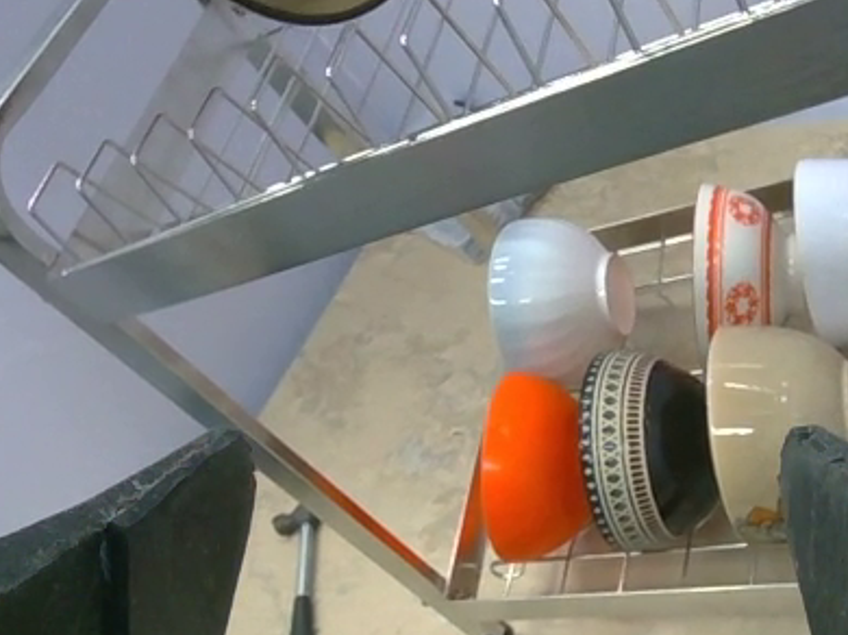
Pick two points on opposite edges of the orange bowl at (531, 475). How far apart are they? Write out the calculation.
Actual size ≈ 10.5 cm
Edge pixels: (518, 372), (540, 555)
Size in the image = √((540 − 518)² + (555 − 372)²) = 184 px
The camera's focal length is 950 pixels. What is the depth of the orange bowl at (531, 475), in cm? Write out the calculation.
Distance = focal length × actual size ÷ size in the image = 950 × 10.5 ÷ 184 = 54.2 cm
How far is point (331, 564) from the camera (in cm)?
72.7
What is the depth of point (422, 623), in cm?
64.8
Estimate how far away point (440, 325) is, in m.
0.836
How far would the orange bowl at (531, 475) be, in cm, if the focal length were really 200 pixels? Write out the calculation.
Distance = focal length × actual size ÷ size in the image = 200 × 10.5 ÷ 184 = 11.4 cm
